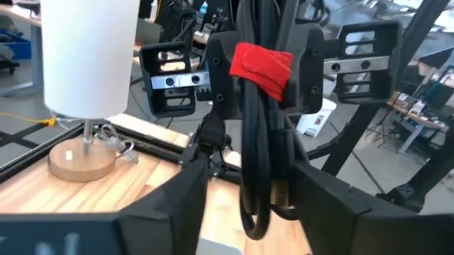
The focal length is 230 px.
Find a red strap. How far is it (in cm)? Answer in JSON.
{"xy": [260, 64], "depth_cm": 9.3}
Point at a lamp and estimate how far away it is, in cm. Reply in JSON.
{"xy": [89, 27], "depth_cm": 38.7}
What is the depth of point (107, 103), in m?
0.467
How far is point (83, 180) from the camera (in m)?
0.524
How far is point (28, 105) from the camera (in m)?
2.087
